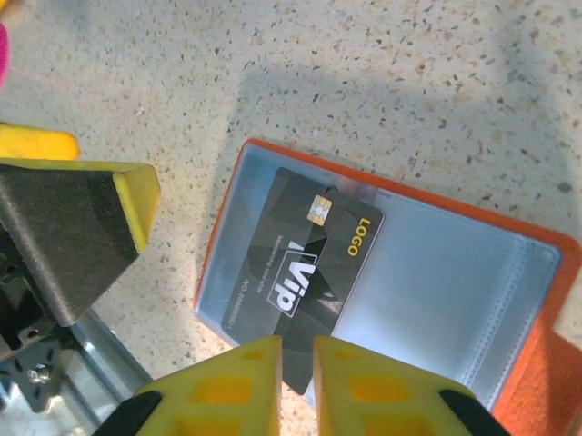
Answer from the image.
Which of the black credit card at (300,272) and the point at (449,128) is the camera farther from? the black credit card at (300,272)
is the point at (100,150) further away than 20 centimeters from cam yes
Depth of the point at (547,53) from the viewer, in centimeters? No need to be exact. approximately 12 centimeters
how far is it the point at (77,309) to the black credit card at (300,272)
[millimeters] approximately 87 millimeters
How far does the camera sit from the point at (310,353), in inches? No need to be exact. approximately 6 inches
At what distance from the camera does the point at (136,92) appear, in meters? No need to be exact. approximately 0.23 meters
